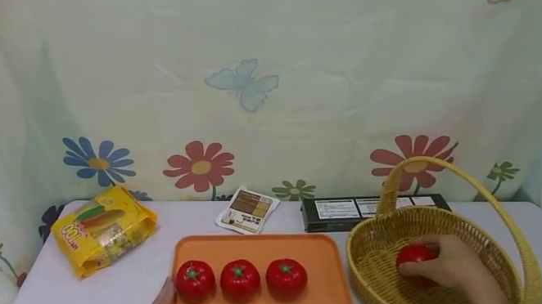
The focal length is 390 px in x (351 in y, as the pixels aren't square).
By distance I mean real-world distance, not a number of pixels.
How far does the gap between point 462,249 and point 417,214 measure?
18.4 cm

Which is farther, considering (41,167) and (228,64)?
(41,167)

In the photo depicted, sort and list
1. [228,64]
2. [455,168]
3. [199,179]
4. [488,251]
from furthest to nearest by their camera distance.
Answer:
1. [199,179]
2. [488,251]
3. [228,64]
4. [455,168]

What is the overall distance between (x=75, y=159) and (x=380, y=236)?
621 millimetres

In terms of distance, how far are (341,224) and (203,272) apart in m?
0.287

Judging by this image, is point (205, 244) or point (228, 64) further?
point (205, 244)

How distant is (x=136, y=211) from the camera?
30.41 inches

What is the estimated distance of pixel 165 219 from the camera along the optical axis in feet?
2.735

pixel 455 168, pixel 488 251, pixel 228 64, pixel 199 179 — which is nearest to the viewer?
pixel 455 168

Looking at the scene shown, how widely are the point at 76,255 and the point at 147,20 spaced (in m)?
0.498

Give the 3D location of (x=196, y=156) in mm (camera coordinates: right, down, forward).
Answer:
(-154, 10, 796)

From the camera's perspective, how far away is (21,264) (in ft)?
2.473

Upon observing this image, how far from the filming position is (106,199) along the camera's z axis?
0.793 meters

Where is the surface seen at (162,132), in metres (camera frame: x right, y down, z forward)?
(-0.208, -0.041, 0.729)

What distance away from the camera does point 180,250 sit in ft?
2.508

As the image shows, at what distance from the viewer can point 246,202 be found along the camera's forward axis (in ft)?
2.822

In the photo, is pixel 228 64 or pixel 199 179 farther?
pixel 199 179

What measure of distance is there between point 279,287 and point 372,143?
334 mm

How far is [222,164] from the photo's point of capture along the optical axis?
0.830m

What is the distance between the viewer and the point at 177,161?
78.6 centimetres

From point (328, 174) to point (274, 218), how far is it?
0.494ft

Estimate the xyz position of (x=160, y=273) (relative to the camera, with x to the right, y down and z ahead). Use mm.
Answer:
(-205, 247, 734)

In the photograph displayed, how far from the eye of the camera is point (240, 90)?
2.216ft
